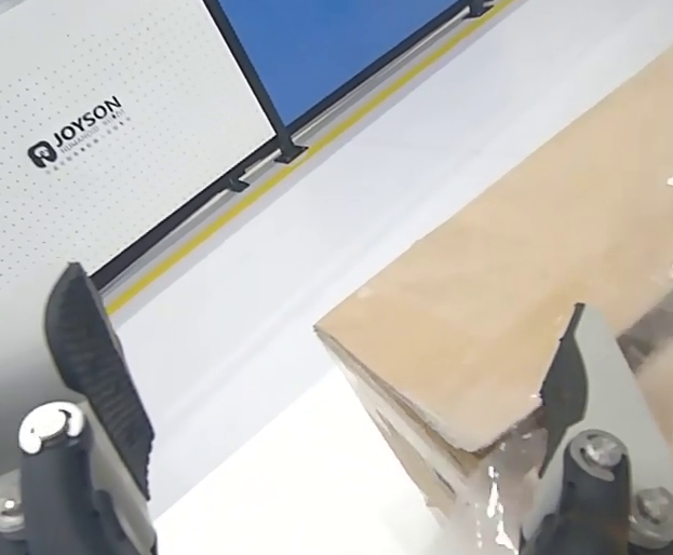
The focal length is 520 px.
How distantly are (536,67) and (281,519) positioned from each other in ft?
6.96

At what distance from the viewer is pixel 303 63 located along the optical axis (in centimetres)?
233.1

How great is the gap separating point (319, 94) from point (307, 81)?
85 mm

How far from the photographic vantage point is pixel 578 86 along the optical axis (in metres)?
1.79

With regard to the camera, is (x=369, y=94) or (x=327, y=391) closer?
(x=327, y=391)

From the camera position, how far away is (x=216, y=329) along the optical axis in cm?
162.4

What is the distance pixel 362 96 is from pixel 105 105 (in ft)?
4.08

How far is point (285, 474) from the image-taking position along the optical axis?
1.218 ft

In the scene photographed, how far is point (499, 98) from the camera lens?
1972 mm

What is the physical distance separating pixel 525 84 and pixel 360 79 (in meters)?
0.85

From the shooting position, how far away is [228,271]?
1.88m

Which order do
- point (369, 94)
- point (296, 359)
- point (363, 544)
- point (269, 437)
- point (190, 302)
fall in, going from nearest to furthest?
1. point (363, 544)
2. point (269, 437)
3. point (296, 359)
4. point (190, 302)
5. point (369, 94)

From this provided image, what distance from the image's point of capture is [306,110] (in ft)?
7.90

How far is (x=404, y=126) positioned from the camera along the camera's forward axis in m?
2.15

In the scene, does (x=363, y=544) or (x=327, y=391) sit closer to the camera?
(x=363, y=544)

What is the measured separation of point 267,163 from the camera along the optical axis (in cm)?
243.1

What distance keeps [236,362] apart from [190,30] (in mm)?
1367

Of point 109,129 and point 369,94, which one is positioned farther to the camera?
point 369,94

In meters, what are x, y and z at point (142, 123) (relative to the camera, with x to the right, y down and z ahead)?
(-0.762, -0.607, 2.004)

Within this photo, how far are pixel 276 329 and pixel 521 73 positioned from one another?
1.41 metres

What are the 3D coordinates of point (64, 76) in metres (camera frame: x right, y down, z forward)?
(-0.979, -0.727, 1.811)

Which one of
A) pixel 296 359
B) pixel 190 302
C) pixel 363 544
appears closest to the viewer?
pixel 363 544

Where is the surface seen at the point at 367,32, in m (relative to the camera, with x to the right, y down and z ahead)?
(0.151, -1.170, 2.469)
